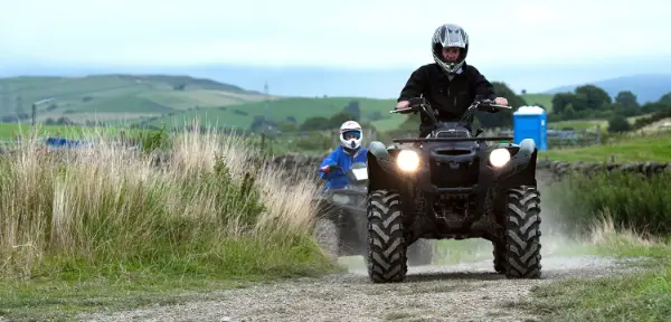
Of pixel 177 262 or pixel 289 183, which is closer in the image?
pixel 177 262

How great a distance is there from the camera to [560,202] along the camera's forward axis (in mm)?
32688

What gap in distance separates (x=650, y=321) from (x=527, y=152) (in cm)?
475

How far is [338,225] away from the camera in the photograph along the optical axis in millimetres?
16734

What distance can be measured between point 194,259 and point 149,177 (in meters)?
1.39

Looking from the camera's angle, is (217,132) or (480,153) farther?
(217,132)

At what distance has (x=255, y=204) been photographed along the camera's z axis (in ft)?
51.3

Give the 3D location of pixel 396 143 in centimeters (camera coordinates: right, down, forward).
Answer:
(62, -18, 1243)

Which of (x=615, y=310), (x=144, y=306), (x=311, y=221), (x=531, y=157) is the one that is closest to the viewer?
(x=615, y=310)

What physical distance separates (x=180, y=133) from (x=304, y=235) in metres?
3.00

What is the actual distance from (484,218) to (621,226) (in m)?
17.5

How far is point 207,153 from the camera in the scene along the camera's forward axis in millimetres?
16531

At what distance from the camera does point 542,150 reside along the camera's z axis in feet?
180

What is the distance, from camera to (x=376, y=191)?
12062 mm

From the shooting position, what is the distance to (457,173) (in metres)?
11.7

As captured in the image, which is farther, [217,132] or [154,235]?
[217,132]

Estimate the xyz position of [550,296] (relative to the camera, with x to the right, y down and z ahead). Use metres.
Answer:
(1.57, 0.99, 8.98)

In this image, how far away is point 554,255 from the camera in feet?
66.8

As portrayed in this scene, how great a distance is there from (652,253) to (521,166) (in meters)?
6.21

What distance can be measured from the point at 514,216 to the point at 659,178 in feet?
72.9

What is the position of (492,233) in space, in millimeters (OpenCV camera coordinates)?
(1564, 718, 12250)

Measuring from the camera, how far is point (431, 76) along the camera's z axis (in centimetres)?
1282

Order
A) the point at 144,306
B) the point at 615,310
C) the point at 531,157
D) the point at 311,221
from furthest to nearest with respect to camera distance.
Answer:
the point at 311,221
the point at 531,157
the point at 144,306
the point at 615,310
